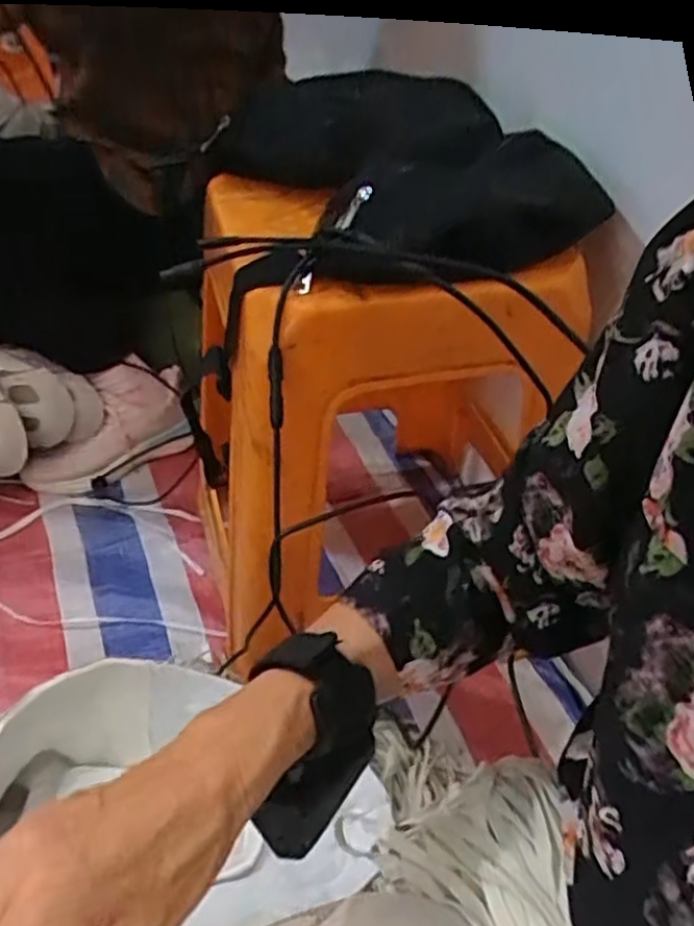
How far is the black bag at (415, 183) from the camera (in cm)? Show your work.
Edges: (221, 134), (614, 213)
True size ≈ 32.3 cm
Apparent size = √((614 - 221)² + (213 - 134)²) = 401 px
Focal length ≈ 720 px
Distance = focal length × true size / apparent size = 720 × 32.3 / 401 = 58.0 cm
